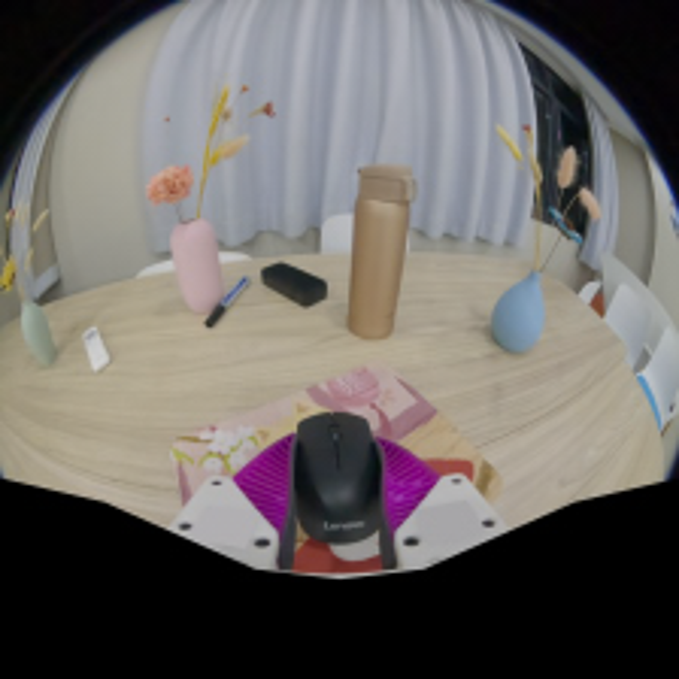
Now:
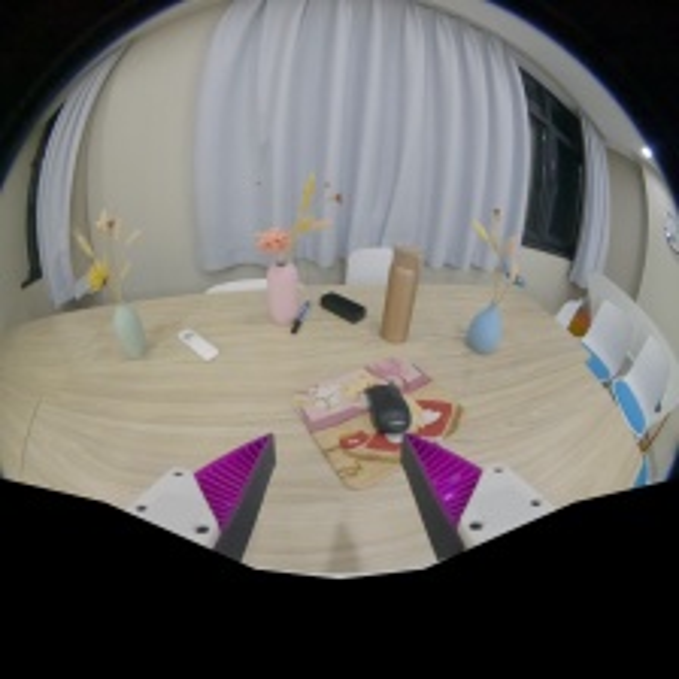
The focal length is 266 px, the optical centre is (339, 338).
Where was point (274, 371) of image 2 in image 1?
[162, 392]
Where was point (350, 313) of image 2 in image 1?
[301, 291]
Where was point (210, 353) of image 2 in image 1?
[100, 360]
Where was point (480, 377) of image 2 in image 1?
[516, 398]
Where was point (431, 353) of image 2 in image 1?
[435, 355]
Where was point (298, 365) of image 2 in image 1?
[198, 382]
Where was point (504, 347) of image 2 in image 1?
[541, 341]
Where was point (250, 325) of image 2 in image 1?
[159, 317]
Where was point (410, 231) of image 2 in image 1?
hidden
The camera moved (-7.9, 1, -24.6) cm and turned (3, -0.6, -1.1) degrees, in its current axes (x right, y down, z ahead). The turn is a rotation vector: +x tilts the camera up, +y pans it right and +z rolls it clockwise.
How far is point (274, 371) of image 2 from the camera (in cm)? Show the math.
In image 1: (162, 392)
Lens distortion: too large to triangulate
Estimated depth ≈ 49.8 cm
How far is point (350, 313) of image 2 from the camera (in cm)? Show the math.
In image 1: (301, 291)
Lens distortion: small
With the camera's turn undone = (301, 291) rotated by (-3, 0.6, 1.1) degrees = (305, 305)
Disparity in x = 305 - 350 = -45 px
Pixels from centre = 305 - 339 = -34 px
Depth = (focal length * move right - pixels from centre * move ahead) / disparity = (266 * (-7.9) - (-34) * (-24.6)) / (-45) = (-2101.4 - 836.4) / (-45) = -2937.8 / (-45) = 65.3 cm
